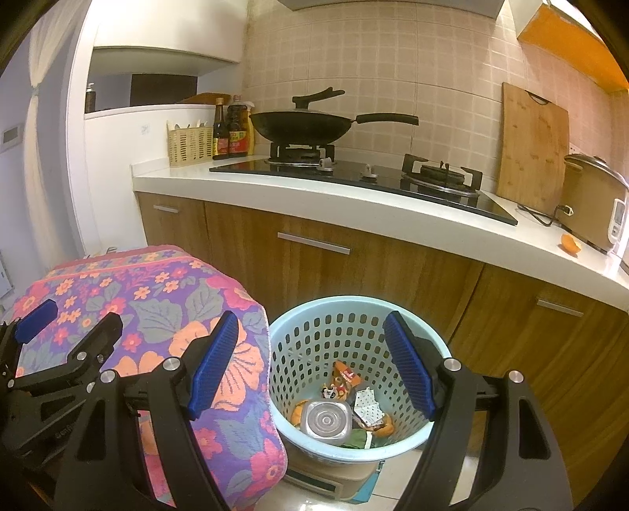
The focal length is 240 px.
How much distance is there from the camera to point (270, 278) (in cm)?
53.6

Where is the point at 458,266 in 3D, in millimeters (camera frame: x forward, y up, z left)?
(340, -18, -233)

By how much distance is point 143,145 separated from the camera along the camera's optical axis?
63.4 centimetres

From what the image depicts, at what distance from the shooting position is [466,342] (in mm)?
381

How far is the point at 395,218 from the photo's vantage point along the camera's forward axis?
34.3 cm

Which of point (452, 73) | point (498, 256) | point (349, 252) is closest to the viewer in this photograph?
point (498, 256)

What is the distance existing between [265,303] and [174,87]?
4.064 ft

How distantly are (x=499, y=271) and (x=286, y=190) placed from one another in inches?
15.23

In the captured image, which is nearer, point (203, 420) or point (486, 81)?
point (203, 420)

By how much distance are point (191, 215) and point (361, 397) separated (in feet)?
1.92

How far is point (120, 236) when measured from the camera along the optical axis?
0.65m

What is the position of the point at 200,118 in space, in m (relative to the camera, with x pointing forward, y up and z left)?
(0.816, 0.575, 0.473)

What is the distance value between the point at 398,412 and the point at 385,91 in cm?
98.4

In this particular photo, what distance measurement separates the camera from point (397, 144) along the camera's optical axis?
0.80 meters

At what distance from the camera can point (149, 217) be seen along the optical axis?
68.7cm

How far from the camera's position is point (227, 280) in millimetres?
362

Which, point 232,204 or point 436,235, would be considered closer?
point 436,235

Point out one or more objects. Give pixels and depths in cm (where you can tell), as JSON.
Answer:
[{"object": "wooden cutting board", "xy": [535, 149]}, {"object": "rice cooker", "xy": [598, 204]}, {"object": "flowered cloth", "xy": [165, 299], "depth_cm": 28.3}, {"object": "clear plastic container", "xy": [325, 421]}, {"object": "light blue perforated trash basket", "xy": [299, 338], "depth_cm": 38.3}, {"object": "counter", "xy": [354, 204], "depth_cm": 36.4}]
